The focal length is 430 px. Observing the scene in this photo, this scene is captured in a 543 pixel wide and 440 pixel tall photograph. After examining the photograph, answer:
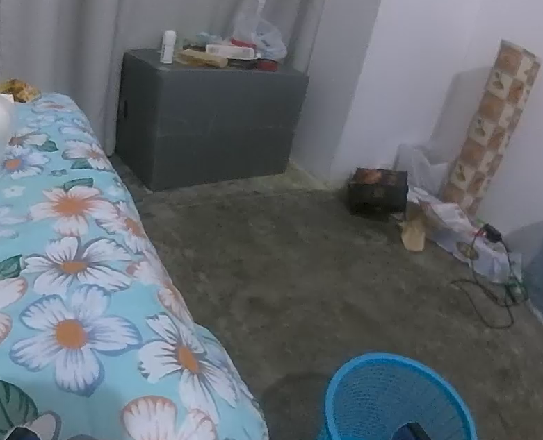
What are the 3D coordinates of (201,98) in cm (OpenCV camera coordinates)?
(-19.8, -36.9, 125.0)

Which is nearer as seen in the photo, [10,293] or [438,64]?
[10,293]

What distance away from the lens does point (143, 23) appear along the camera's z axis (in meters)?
1.32

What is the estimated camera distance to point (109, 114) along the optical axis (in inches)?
53.29

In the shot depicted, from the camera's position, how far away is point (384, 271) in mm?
1259

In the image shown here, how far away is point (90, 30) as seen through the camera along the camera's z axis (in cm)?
112.1

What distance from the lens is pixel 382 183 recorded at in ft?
4.77

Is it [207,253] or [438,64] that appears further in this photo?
[438,64]

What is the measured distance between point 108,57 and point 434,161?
1.31 metres

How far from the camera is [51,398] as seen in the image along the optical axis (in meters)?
0.16

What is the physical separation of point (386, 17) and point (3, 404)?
1.54 meters

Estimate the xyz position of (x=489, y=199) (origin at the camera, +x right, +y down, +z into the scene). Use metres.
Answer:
(0.897, -0.126, 1.628)

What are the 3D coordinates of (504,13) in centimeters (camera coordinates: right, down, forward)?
(98.1, -92.1, 148.2)

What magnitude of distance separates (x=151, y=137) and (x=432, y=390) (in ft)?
3.32

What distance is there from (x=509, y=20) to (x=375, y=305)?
4.488ft

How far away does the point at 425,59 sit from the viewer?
1574 mm

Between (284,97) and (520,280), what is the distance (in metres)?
1.04

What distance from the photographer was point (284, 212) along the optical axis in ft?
4.59

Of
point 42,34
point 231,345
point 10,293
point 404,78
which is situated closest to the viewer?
point 10,293

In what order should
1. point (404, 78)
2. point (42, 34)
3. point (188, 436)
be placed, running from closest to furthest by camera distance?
point (188, 436) < point (42, 34) < point (404, 78)

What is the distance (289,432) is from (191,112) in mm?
933

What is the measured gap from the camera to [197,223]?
1220 mm

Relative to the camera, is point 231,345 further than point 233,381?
Yes
